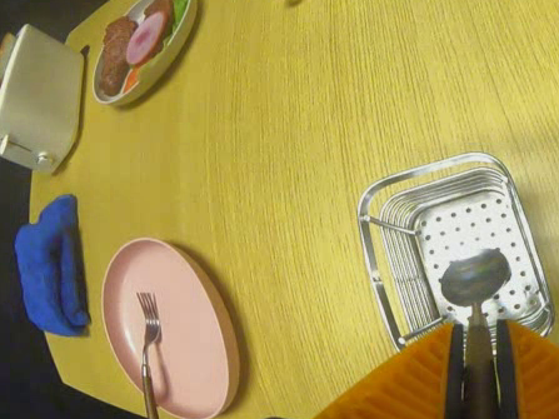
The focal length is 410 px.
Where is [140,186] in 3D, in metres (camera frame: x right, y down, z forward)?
(-0.166, -0.024, 0.460)

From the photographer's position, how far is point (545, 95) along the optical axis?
0.773ft

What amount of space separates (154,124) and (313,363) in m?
0.344

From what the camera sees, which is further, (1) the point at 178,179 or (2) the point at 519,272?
(1) the point at 178,179

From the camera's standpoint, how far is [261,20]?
423 millimetres

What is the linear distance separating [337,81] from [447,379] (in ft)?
0.987

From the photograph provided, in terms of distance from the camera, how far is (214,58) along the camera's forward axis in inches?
17.59

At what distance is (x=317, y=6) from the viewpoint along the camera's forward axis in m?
0.384

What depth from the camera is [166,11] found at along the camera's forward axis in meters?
0.495

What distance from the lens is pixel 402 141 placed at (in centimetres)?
29.2

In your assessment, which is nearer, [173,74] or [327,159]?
[327,159]

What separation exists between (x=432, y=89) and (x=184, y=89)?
295mm

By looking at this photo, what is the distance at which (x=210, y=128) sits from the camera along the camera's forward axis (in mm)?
413

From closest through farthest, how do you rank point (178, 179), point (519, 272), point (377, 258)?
point (519, 272) < point (377, 258) < point (178, 179)

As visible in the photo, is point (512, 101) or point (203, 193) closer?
point (512, 101)

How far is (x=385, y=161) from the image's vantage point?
29.5 cm

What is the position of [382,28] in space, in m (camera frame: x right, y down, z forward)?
(0.080, -0.187, 0.330)

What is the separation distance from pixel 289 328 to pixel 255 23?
358 mm

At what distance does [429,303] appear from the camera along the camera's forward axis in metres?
0.249

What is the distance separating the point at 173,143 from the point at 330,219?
0.225 meters

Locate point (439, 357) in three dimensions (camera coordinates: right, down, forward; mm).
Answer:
(45, 54, 114)

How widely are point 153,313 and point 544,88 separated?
0.430m

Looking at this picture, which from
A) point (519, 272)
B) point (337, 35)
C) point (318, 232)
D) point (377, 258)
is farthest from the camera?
point (337, 35)
